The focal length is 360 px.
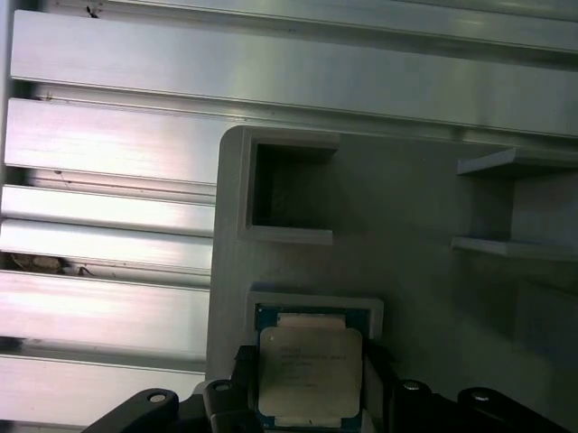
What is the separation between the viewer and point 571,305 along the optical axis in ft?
0.477

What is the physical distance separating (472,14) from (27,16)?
20.4 centimetres

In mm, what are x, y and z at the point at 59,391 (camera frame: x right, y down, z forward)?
(-108, 80, 168)

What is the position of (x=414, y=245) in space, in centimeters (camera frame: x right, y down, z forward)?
(5.7, 1.1, 16.0)

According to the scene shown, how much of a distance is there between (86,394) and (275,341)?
98 millimetres

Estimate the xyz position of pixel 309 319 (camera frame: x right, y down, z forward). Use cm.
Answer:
(0.9, 4.1, 15.1)

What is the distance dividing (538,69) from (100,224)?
218 millimetres

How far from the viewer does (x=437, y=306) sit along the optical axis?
16.2 cm

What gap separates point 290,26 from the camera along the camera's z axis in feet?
0.538

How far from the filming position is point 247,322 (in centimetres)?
15.0

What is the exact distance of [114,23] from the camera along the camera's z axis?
6.36 inches

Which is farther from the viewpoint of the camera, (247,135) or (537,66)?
(537,66)

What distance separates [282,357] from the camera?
0.487ft

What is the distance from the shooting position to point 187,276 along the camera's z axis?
0.547 feet

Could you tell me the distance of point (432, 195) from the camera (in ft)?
0.524

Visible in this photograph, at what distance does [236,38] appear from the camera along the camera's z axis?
163 millimetres

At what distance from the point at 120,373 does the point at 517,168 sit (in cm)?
19.4

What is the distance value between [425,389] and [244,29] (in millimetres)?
164

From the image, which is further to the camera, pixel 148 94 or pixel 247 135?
pixel 148 94

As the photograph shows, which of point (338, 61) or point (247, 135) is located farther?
point (338, 61)

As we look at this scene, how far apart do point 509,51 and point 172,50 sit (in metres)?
0.157
